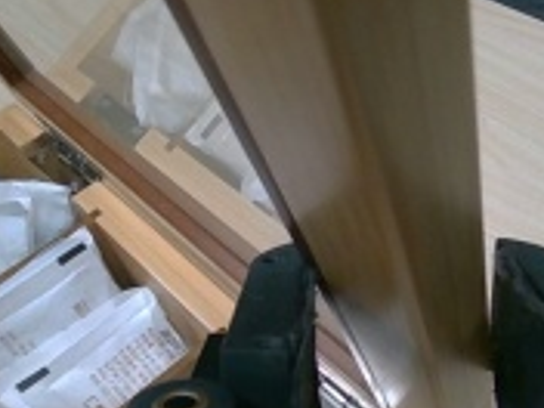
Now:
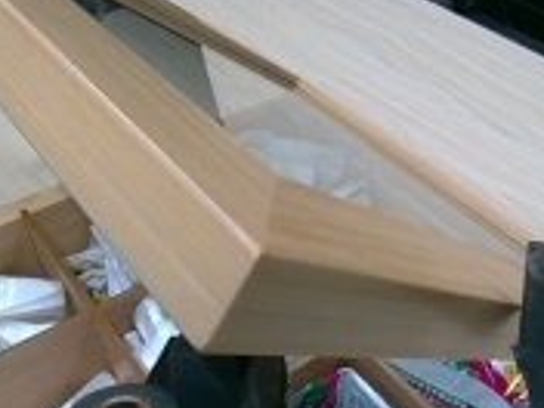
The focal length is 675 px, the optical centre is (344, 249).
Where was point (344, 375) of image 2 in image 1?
out of view
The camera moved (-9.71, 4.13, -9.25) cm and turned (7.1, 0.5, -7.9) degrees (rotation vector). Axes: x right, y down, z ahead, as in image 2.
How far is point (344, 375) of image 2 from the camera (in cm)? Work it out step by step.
Match in image 1: out of view, so can't triangulate
Depth ≈ 23.7 cm
